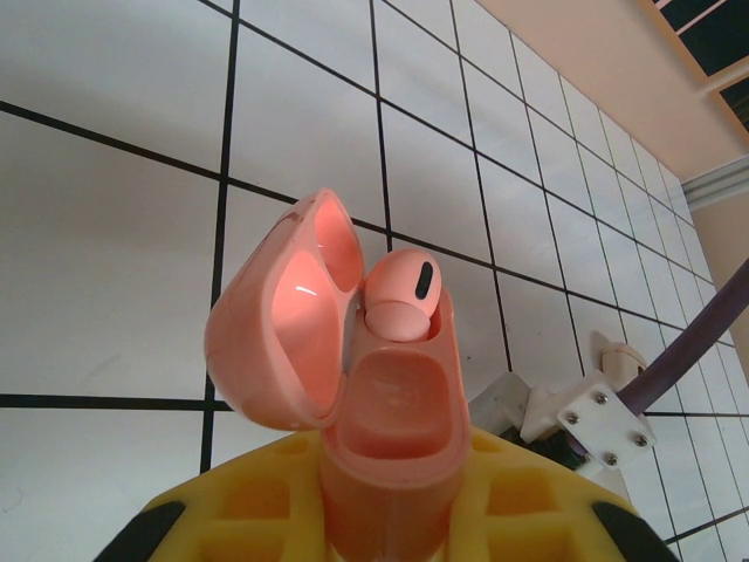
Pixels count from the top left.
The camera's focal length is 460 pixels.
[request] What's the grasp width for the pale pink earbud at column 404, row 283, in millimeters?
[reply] 15mm
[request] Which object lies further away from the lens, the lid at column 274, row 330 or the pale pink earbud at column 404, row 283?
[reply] the pale pink earbud
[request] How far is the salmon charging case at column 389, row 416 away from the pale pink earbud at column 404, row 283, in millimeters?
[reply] 26mm
